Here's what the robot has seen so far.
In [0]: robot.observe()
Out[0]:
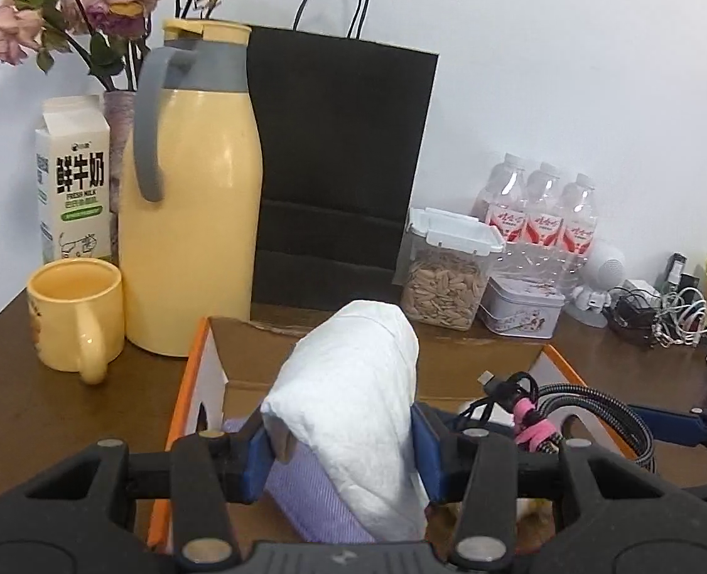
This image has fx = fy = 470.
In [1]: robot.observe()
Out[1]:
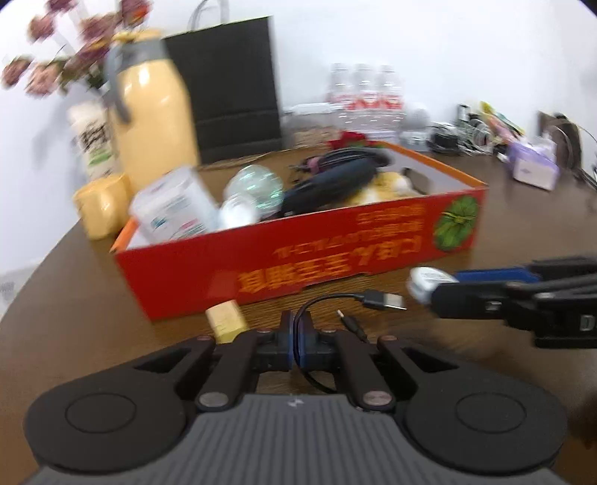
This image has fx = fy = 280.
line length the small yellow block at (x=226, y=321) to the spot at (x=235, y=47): 51 cm
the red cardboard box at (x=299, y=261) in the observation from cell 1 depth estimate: 21 cm
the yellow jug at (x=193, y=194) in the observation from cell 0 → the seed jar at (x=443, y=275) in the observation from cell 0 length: 32 cm
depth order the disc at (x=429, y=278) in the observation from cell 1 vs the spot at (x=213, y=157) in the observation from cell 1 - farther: the spot at (x=213, y=157) in the observation from cell 1
